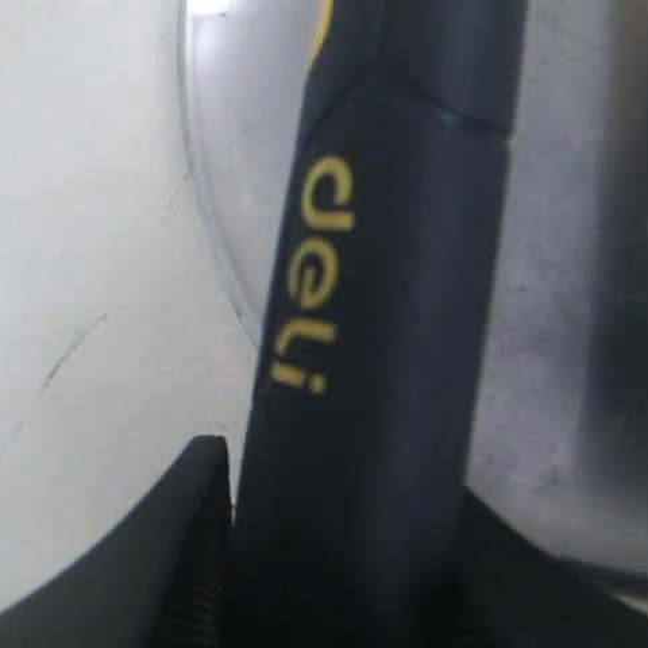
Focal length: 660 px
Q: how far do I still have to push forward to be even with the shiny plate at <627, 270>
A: About 0.6 centimeters along the axis.
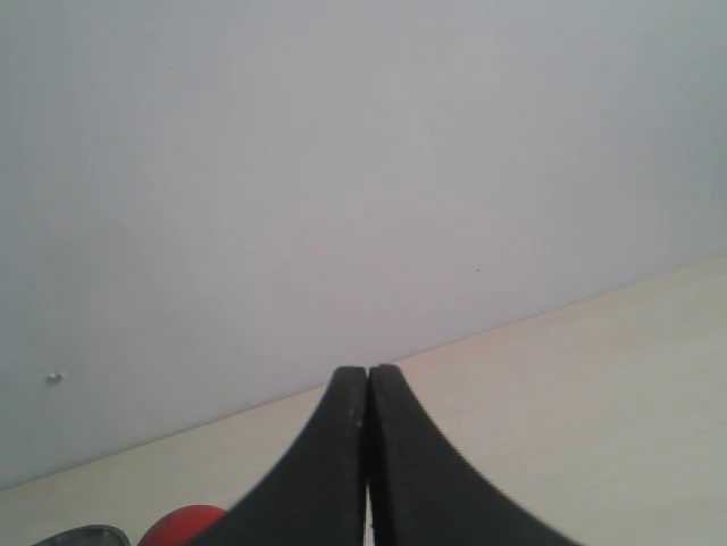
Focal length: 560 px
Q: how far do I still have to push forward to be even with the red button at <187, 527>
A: About 21.4 centimeters along the axis.
